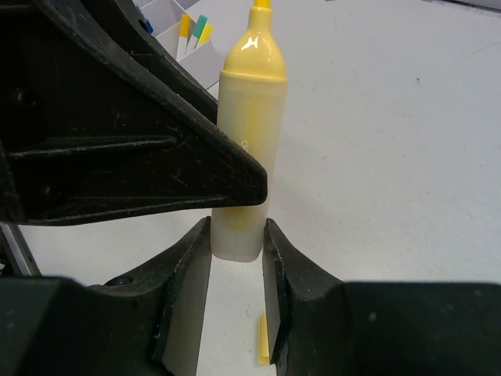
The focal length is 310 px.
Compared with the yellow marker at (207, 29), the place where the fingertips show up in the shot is lower.
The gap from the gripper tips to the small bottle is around 7.3cm.
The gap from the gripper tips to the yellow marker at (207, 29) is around 39.3cm.
